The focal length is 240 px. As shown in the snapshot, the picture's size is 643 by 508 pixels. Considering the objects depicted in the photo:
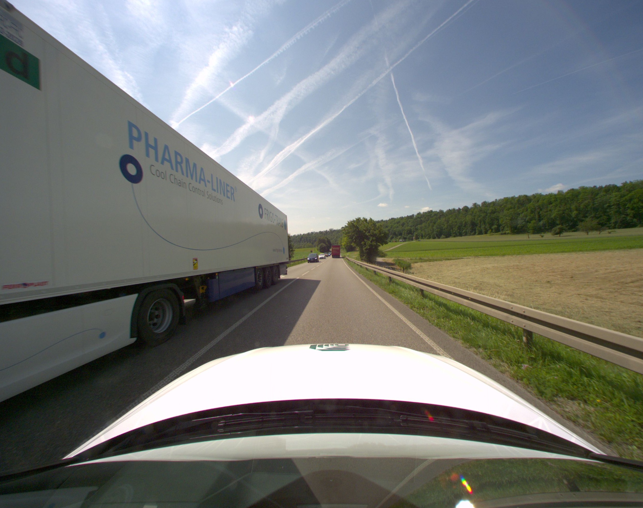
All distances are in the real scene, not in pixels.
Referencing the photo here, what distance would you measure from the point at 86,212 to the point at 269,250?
26.5ft

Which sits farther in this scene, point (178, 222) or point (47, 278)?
point (178, 222)

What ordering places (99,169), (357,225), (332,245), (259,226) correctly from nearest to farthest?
(99,169) < (259,226) < (357,225) < (332,245)

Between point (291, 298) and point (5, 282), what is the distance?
632cm

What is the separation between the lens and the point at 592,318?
1332cm

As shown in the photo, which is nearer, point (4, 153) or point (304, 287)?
point (4, 153)

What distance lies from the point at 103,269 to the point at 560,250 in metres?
108

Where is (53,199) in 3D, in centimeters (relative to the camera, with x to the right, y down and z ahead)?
(-308, -60, 272)

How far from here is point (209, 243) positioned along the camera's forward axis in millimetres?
5888

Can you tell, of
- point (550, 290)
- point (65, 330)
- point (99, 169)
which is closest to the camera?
point (65, 330)

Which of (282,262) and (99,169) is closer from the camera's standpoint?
(99,169)

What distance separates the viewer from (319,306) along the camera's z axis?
6.95 m

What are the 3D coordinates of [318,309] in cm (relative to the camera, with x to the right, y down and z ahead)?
(-20, 155, 661)

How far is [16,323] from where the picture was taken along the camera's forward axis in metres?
2.35

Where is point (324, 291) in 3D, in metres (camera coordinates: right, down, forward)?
(-0.04, 1.54, 9.79)

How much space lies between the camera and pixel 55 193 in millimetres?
2768

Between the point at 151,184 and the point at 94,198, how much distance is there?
3.53 ft

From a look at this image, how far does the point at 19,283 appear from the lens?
7.89 feet

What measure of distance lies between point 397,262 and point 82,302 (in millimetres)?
60399

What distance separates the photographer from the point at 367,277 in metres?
14.7

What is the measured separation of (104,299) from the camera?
3.54 m

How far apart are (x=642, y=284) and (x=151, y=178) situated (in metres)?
36.4

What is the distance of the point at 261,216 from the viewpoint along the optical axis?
33.7ft
